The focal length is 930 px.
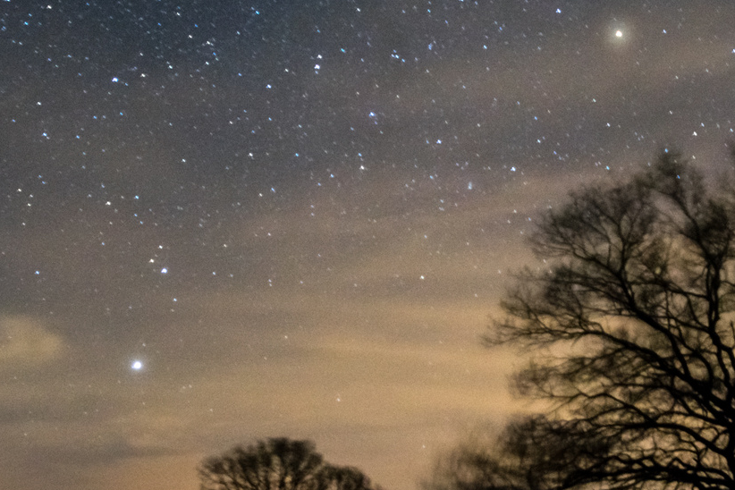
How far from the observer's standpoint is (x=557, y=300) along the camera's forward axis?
16516mm

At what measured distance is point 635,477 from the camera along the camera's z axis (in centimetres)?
1478

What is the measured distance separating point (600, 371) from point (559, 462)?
1.84m

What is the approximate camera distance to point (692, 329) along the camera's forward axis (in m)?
16.0

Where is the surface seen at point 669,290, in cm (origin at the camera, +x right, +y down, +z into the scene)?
(541, 81, 1608)

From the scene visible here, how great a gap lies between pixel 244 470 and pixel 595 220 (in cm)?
2789

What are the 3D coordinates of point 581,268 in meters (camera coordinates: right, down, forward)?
(3.90, 0.43, 16.55)

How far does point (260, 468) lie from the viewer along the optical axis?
134 ft

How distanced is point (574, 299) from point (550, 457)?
2.99 metres

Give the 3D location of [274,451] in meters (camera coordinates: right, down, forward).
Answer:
(-3.96, 9.04, 41.27)

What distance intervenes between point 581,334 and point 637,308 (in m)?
1.11

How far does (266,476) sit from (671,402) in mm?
28274

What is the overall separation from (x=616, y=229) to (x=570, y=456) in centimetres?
431

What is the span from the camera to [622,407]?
603 inches

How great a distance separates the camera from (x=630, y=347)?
15768 millimetres

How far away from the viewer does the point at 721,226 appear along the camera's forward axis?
1597 centimetres

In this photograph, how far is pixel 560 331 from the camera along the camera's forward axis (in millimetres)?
16487

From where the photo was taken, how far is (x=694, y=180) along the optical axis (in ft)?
53.8
